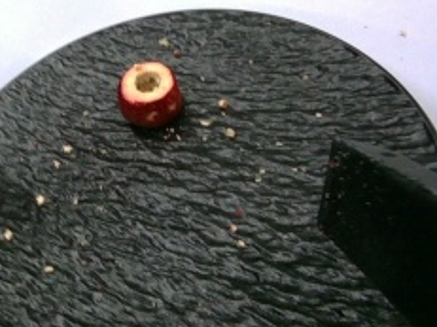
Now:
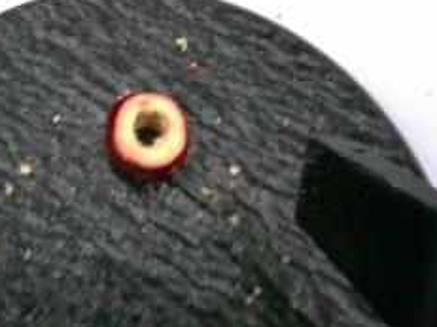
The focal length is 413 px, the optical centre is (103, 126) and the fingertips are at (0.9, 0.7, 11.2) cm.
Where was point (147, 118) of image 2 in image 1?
[144, 77]
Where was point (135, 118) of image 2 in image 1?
[135, 77]
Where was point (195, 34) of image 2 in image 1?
[173, 34]
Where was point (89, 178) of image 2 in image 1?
[113, 137]
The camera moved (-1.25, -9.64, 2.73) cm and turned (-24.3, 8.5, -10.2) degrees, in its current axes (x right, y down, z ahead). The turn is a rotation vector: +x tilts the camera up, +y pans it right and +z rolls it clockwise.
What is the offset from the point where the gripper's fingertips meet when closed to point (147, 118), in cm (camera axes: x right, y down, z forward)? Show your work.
In image 1: (144, 77)
Lens distortion: small
Corrected for the turn = (144, 77) rotated by (24.3, -8.5, 10.2) degrees = (110, -117)
Parallax in y = -117 - 118 = -235 px
Pixels from centre = -117 - 126 = -243 px
Depth = (focal length × move down - pixels from centre × move ahead) / parallax = (413 × (-9.64) - (-243) × 2.73) / (-235) = (-3981.32 - (-663.39)) / (-235) = -3317.93 / (-235) = 14.1 cm
Right of the camera = (x - centre x) × depth / focal length = (147 - 103) × 14.1 / 413 = 1.5 cm
Down from the camera = (y - centre y) × depth / focal length = (118 - 126) × 14.1 / 413 = -0.3 cm
Offset = (right, down, depth) - fingertips = (1.5, -0.3, 14.1) - (0.9, 0.7, 11.2) = (0.6, -1.0, 2.9) cm
Would closing now pinch that exact spot? no
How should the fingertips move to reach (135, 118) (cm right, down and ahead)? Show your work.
In image 1: (135, 77)
Lens distortion: small
Corrected for the turn = (135, 77) rotated by (24.3, -8.5, 10.2) degrees = (100, -120)
Parallax in y = -120 - 118 = -238 px
Pixels from centre = -120 - 126 = -246 px
Depth = (focal length × move down - pixels from centre × move ahead) / parallax = (413 × (-9.64) - (-246) × 2.73) / (-238) = (-3981.32 - (-671.58)) / (-238) = -3309.74 / (-238) = 13.9 cm
Right of the camera = (x - centre x) × depth / focal length = (135 - 103) × 13.9 / 413 = 1.1 cm
Down from the camera = (y - centre y) × depth / focal length = (118 - 126) × 13.9 / 413 = -0.3 cm
Offset = (right, down, depth) - fingertips = (1.1, -0.3, 13.9) - (0.9, 0.7, 11.2) = (0.2, -1.0, 2.7) cm
Would closing now pinch that exact spot? no
